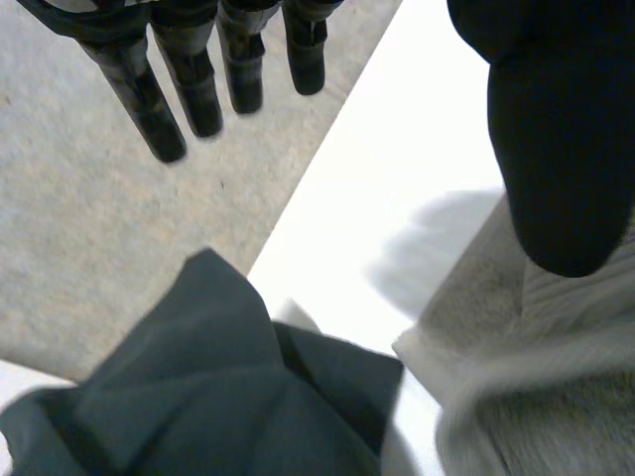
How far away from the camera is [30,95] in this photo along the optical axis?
1.589ft

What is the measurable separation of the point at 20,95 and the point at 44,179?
10.5 cm

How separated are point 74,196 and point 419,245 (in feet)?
1.591

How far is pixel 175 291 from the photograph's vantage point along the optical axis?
0.849 feet

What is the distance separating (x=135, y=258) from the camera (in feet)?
1.843

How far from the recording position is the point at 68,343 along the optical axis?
563 mm

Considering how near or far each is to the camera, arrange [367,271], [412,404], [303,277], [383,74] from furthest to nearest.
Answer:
[383,74] > [303,277] > [367,271] > [412,404]

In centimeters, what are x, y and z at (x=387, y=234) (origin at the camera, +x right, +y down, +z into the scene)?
(5.0, -0.5, 28.5)

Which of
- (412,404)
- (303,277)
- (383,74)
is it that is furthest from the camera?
(383,74)

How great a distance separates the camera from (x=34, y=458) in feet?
0.423

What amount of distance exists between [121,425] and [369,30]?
1.978 feet

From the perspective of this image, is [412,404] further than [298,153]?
No

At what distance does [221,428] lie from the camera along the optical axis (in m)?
0.134

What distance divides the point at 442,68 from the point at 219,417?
1.046ft

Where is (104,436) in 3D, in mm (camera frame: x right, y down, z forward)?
(-77, 71, 139)

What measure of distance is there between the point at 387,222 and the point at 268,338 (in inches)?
5.30

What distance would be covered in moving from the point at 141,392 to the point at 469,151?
22.0cm

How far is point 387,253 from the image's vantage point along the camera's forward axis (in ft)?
0.898

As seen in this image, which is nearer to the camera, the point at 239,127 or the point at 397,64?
the point at 397,64

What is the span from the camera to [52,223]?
523 millimetres

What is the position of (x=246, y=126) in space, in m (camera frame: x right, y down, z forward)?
(-0.104, -0.167, 0.563)

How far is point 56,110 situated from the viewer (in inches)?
19.49

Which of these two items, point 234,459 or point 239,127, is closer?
point 234,459
